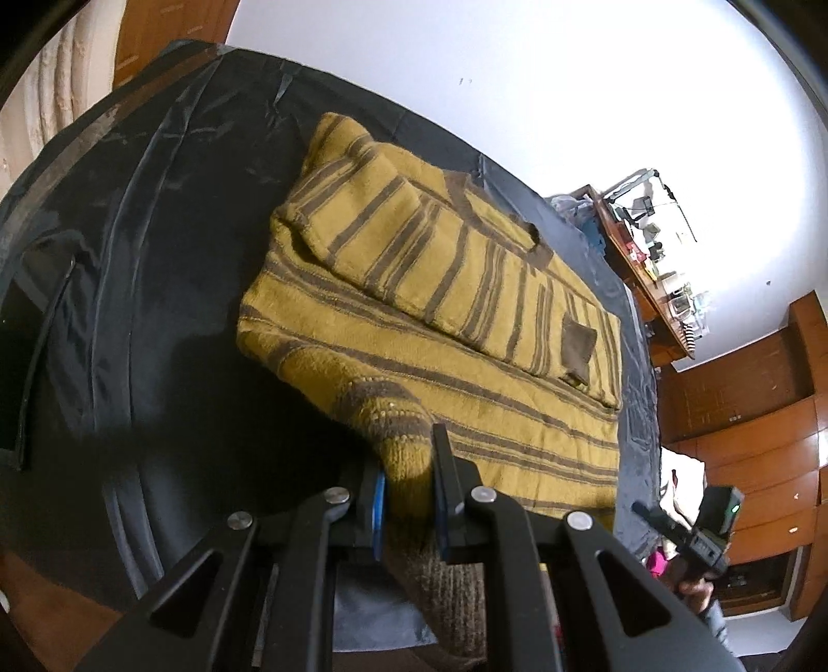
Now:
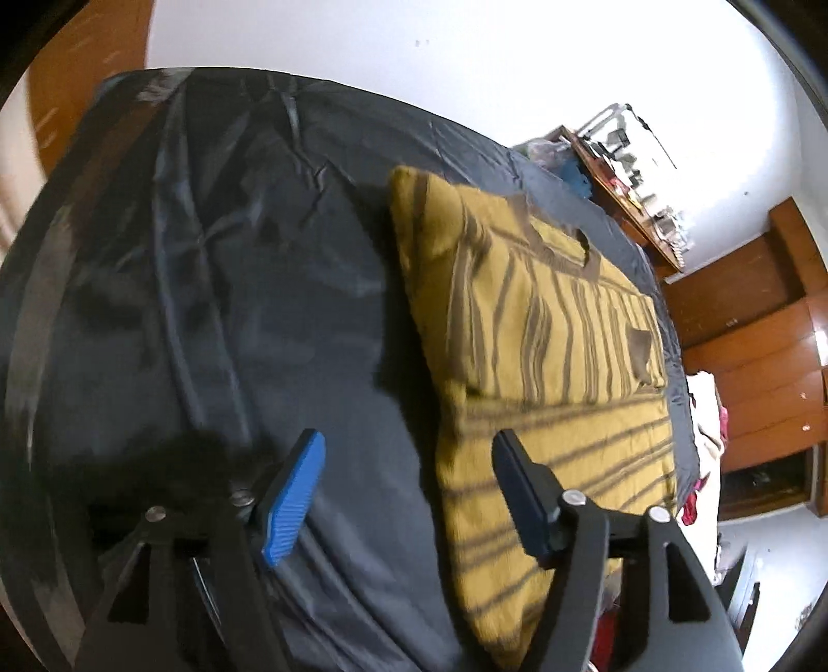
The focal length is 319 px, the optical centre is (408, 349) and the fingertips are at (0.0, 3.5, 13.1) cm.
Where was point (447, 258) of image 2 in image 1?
[329, 162]
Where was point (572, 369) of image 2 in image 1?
[449, 295]
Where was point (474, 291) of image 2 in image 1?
[341, 186]
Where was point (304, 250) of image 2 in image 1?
[240, 155]
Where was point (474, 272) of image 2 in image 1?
[349, 175]
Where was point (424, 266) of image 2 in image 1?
[311, 168]
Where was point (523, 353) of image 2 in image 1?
[384, 253]
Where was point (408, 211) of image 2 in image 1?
[318, 138]
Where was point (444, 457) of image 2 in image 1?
[255, 288]
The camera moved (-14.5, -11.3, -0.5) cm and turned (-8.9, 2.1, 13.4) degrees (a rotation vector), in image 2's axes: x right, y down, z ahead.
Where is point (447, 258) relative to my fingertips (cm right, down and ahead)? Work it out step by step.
Same point in image 1: (329, 162)
Lens distortion: too large to triangulate
Depth by eye ≈ 21.0 cm
Right of the camera ≈ 2.7 cm
Down from the camera ≈ -6.3 cm
From the fingertips = (right, down, depth) - fingertips = (2.7, -6.3, 21.0) - (0.0, 3.5, 13.1) = (2.7, -9.8, 7.9) cm
Between the fingers? no
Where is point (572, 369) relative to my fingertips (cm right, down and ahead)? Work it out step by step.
Same point in image 1: (449, 295)
Lens distortion: too large to triangulate
Depth by eye ≈ 27.6 cm
Right of the camera ≈ 15.7 cm
Down from the camera ≈ 1.9 cm
From the fingertips = (right, down, depth) - fingertips = (15.7, 1.9, 27.6) - (0.0, 3.5, 13.1) = (15.7, -1.6, 14.5) cm
Between the fingers? no
